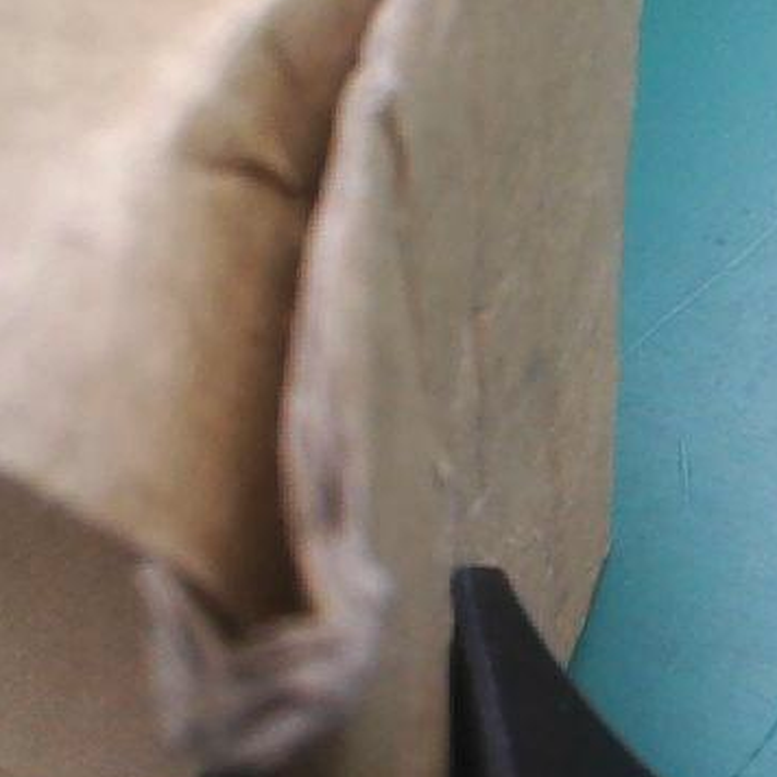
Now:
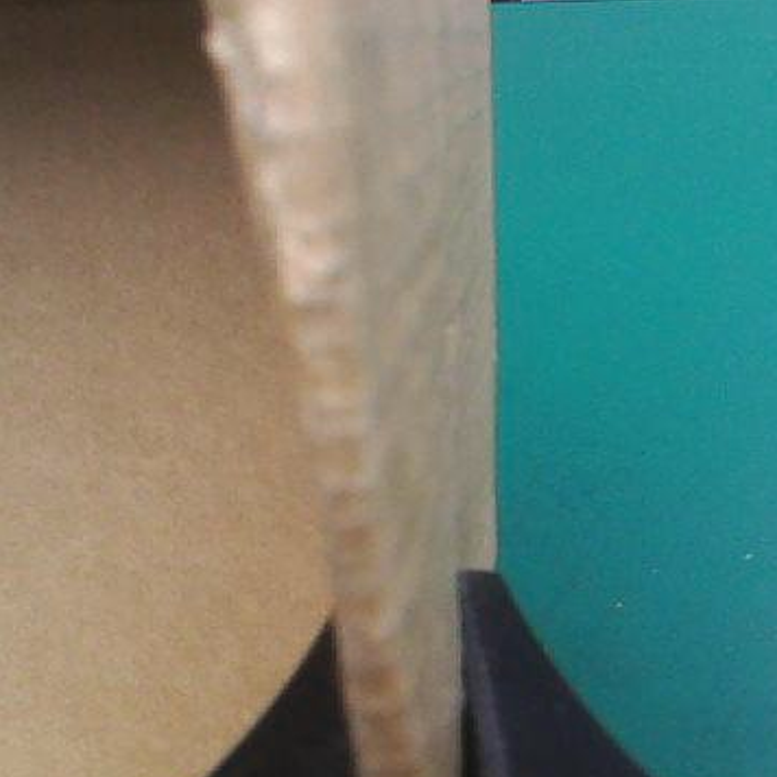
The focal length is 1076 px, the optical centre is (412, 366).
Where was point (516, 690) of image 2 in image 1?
on the gripper
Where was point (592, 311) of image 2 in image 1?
out of view
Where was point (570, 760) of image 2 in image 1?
on the gripper
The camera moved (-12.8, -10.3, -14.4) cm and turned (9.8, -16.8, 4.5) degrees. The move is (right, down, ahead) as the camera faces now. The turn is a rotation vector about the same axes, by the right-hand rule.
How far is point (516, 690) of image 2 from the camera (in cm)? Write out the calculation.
In image 1: it moves with the camera, so can't triangulate
Depth by eye ≈ 9.2 cm
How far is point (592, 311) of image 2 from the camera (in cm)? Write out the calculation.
In image 1: out of view, so can't triangulate
Depth by eye ≈ 57.7 cm
